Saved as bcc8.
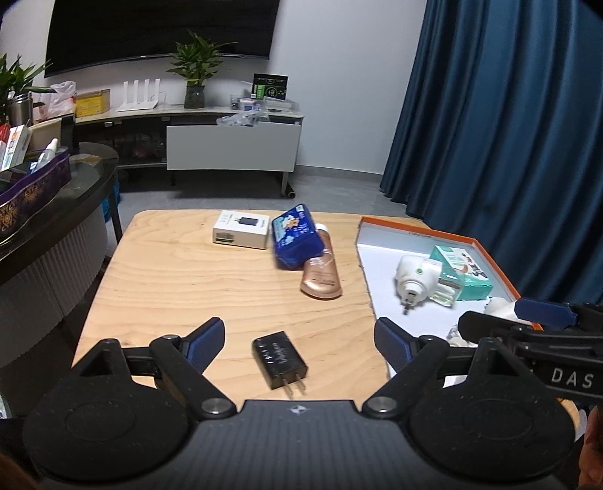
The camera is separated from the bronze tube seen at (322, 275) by 0.342 metres.
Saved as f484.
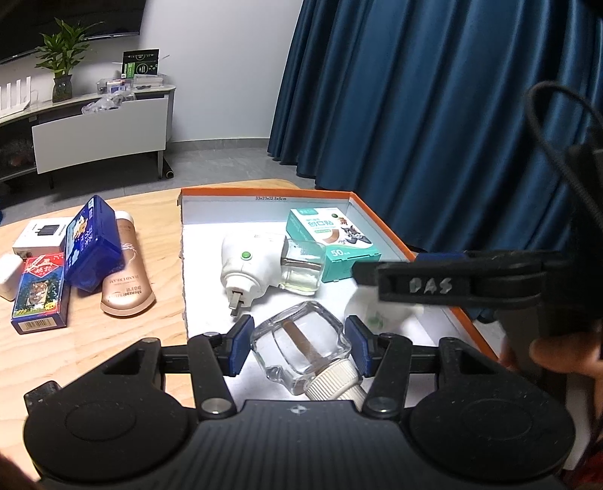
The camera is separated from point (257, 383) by 0.188 metres.
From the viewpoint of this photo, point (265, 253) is 0.235 metres away.
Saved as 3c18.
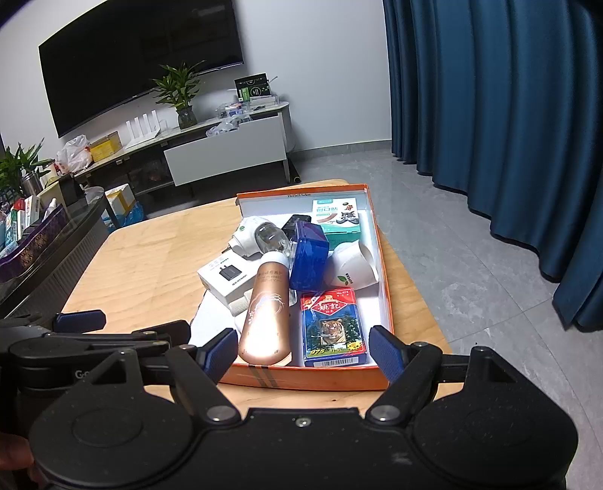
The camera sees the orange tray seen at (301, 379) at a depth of 0.224 metres.
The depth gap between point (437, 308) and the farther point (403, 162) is 0.827 metres.
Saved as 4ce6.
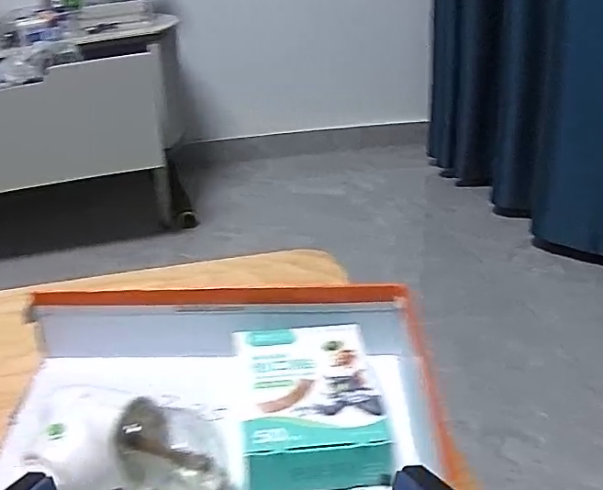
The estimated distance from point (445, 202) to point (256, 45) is 0.628 metres.
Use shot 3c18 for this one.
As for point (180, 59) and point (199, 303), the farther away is point (180, 59).
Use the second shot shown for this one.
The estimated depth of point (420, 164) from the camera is 0.954 metres.
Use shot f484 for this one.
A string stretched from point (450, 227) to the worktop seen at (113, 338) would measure 1.100 metres.
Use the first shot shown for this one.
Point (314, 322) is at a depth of 0.296 metres.
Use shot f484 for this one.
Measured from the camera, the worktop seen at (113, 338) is 0.185 metres away.
